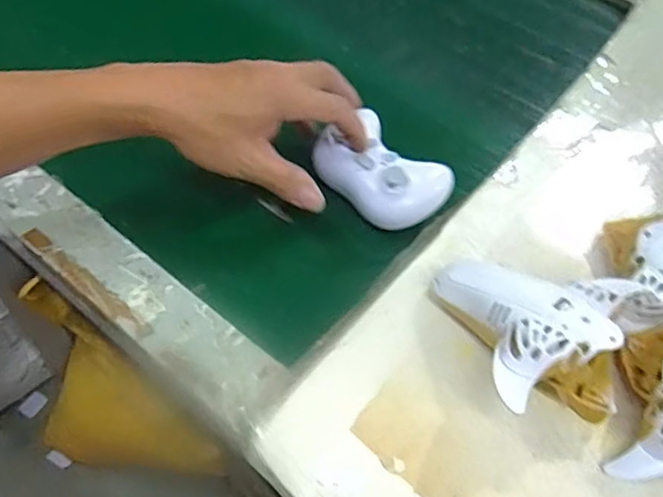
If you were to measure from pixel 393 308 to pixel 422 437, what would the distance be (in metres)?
0.090

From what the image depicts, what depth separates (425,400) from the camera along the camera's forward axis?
14.60 inches

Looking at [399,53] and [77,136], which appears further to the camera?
[399,53]

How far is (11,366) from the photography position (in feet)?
3.346

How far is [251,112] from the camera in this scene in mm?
389

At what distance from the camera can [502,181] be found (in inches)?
19.19

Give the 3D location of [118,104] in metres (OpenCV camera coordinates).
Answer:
(-0.131, -0.089, 0.360)

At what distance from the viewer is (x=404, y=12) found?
2.084 ft

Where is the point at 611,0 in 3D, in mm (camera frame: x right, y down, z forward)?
(321, -285, 673)

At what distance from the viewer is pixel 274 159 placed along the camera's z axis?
15.96 inches

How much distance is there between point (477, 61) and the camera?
59.8 cm

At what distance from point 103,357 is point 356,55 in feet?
1.919

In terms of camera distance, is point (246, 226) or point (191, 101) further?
point (246, 226)

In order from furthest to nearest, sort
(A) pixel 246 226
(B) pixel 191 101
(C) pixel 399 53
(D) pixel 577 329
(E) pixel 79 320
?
(E) pixel 79 320
(C) pixel 399 53
(A) pixel 246 226
(B) pixel 191 101
(D) pixel 577 329

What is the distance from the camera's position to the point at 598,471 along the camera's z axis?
0.358m

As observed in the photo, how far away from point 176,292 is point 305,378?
110mm

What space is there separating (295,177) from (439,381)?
0.171 m

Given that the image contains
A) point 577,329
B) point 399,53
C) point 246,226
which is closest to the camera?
point 577,329

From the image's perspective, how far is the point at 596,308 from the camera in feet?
1.163

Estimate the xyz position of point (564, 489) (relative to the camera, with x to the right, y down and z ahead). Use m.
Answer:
(0.139, 0.144, 0.350)

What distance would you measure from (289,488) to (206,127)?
22.7 centimetres

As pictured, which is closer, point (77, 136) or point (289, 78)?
point (77, 136)

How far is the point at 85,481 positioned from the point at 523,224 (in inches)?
36.88
